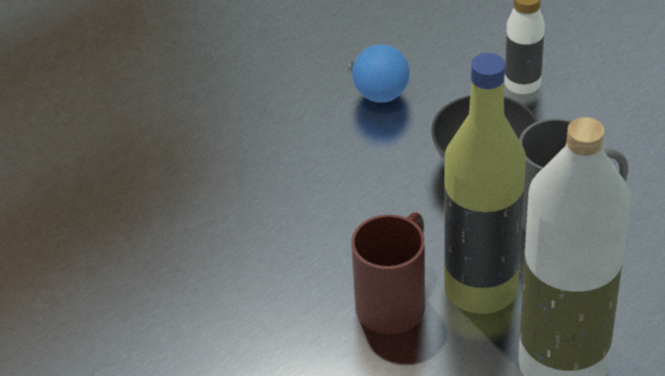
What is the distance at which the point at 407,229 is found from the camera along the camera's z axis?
4.840 feet

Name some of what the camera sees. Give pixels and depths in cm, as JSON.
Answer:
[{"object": "ball", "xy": [380, 73], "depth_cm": 168.9}, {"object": "mug", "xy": [389, 287], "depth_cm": 144.2}]

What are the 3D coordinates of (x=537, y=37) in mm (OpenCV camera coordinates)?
(232, -170, 1679)

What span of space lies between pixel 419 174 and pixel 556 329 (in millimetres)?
340

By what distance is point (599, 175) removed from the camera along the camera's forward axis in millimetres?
1251

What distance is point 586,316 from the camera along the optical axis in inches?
52.93

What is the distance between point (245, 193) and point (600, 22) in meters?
0.50

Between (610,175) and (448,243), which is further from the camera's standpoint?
(448,243)

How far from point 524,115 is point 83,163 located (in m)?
0.50

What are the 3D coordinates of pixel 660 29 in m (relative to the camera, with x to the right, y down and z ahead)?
(0.398, -0.193, 1.804)

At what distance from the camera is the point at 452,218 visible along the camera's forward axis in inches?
56.32

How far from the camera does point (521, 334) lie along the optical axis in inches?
56.11

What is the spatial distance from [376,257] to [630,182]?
0.31 meters

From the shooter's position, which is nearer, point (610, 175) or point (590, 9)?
point (610, 175)

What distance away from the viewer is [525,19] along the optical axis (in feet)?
5.46

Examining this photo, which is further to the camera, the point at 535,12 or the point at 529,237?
the point at 535,12

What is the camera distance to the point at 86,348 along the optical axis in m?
1.50

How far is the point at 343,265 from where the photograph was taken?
1561 millimetres
